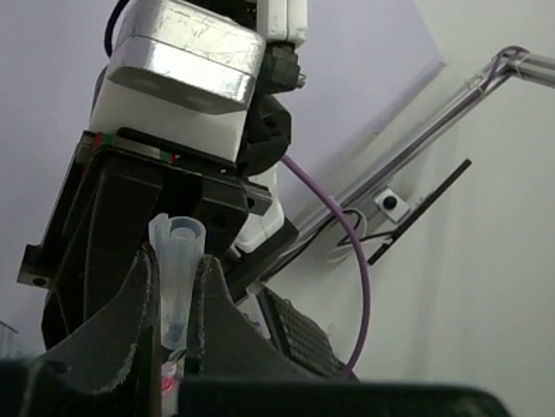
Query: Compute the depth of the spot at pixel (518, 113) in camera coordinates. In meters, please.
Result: Approx. 1.190 metres
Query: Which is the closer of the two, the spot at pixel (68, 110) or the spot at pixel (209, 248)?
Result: The spot at pixel (209, 248)
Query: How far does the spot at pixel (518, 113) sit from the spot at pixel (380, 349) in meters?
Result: Approx. 0.606 metres
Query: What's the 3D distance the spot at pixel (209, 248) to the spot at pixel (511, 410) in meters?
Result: Approx. 1.713 metres
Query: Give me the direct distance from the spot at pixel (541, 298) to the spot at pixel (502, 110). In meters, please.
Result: Approx. 0.576 metres
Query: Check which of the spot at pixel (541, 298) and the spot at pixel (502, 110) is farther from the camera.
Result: The spot at pixel (541, 298)
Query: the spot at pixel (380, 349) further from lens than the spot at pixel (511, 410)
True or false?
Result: False
